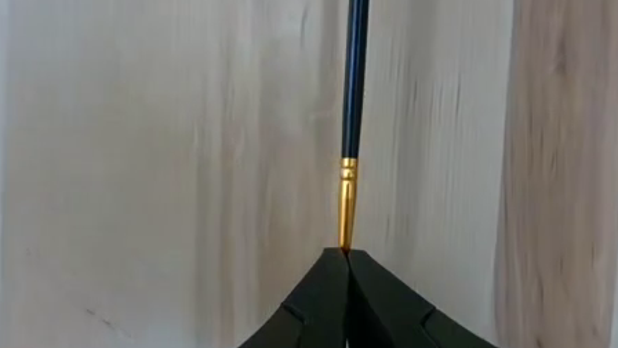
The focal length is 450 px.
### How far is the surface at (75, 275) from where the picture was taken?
10.9 cm

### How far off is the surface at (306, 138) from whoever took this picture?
12.2 cm

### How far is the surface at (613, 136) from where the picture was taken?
14.2 cm

